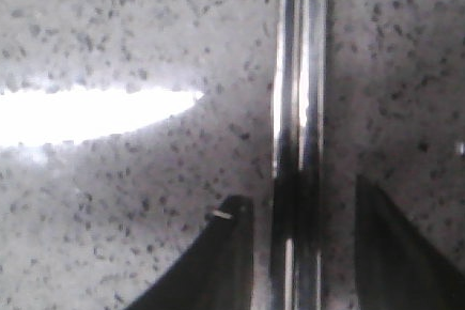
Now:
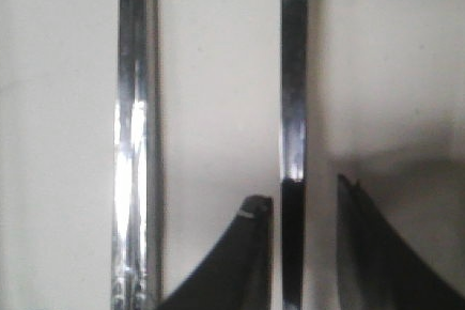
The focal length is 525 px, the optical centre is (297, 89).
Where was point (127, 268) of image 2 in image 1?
out of view
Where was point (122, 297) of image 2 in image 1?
out of view
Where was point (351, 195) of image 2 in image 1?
on the gripper
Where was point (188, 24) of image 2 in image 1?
out of view
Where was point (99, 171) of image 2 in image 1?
out of view
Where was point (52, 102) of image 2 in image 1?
out of view
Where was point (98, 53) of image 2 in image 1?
out of view
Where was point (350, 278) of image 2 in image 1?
on the gripper
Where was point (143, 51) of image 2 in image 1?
out of view
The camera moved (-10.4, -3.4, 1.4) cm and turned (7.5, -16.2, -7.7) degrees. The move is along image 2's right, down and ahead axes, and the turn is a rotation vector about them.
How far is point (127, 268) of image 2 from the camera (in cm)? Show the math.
In image 1: out of view, so can't triangulate
Depth by eye ≈ 15.1 cm
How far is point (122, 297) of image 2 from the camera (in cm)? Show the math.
In image 1: out of view, so can't triangulate
Depth by eye ≈ 15.2 cm
